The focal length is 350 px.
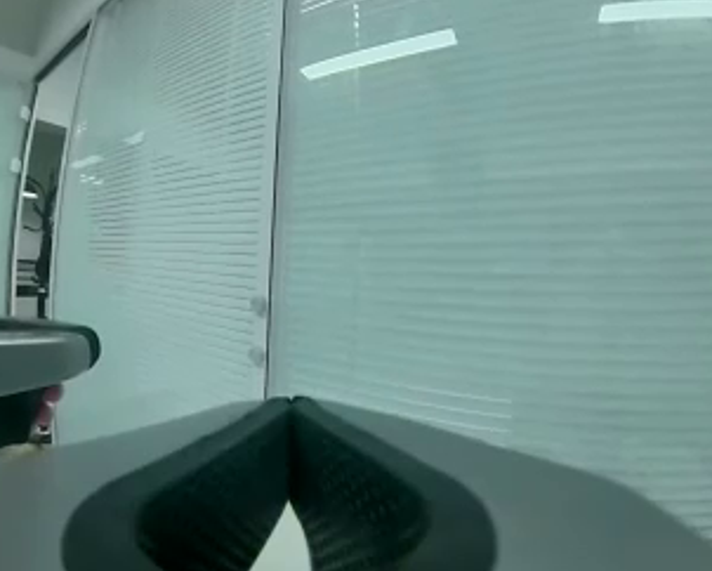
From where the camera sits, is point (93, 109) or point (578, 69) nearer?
point (578, 69)

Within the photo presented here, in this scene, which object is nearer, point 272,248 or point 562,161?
point 562,161

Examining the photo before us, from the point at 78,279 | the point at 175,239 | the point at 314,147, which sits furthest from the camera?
the point at 78,279

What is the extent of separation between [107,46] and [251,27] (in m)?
0.832

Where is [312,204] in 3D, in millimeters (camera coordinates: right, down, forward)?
(-74, -141, 606)

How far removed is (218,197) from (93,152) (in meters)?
0.697

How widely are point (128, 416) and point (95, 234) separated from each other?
1.839 ft

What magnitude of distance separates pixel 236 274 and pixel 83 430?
891 millimetres

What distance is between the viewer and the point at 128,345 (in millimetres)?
828

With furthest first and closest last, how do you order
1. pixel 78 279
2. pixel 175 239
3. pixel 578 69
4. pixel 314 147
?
pixel 78 279 > pixel 175 239 > pixel 314 147 > pixel 578 69

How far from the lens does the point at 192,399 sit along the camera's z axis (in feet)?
2.377

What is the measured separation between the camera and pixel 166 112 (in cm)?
77.6

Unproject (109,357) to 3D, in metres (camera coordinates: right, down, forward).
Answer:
(-0.690, 0.230, 0.872)

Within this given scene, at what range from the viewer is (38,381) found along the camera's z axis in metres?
0.105

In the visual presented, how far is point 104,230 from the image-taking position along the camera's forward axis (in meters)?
0.890

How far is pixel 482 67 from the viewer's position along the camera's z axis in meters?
0.476

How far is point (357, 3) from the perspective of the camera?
552 mm

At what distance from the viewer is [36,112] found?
1330mm

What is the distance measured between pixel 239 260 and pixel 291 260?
0.387 ft

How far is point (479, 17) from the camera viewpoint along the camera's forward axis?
46.7 centimetres

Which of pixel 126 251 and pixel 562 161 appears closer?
pixel 562 161

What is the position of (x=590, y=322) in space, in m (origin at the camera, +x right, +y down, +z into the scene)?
(0.313, 0.055, 0.453)

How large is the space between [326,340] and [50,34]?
234.0 cm
